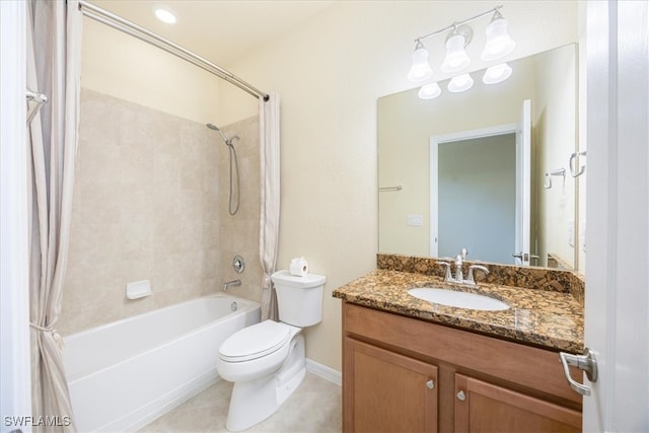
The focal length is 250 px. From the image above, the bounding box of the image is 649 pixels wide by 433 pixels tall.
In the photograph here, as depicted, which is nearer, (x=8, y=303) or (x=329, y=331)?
(x=8, y=303)

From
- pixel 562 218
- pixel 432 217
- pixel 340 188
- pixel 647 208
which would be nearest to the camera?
pixel 647 208

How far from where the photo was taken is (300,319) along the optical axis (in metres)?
1.80

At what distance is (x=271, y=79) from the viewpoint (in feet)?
7.03

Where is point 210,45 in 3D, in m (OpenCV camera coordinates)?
(-0.98, -1.47, 2.18)

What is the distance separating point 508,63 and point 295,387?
7.62 feet

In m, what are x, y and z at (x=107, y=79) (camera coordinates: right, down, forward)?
(-1.59, -1.01, 1.86)

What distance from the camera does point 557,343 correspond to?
2.43 feet

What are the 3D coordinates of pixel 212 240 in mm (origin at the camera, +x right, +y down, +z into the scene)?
(-1121, 243, 2533)

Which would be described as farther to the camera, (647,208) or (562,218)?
(562,218)

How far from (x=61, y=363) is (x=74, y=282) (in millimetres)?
814

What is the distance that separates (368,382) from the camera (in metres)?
1.14

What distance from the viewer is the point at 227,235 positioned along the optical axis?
255 centimetres

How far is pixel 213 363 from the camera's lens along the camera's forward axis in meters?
1.85

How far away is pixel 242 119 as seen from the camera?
7.80 ft

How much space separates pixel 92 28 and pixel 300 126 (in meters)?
1.58

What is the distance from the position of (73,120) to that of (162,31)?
4.36 feet

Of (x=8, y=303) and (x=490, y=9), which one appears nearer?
(x=8, y=303)

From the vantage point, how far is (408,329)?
1.02m

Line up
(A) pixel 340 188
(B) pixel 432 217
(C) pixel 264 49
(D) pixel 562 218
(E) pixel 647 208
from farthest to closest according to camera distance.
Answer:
(C) pixel 264 49 → (A) pixel 340 188 → (B) pixel 432 217 → (D) pixel 562 218 → (E) pixel 647 208

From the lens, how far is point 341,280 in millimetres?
1803

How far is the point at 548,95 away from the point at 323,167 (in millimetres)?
1282

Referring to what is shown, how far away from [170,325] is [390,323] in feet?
6.54
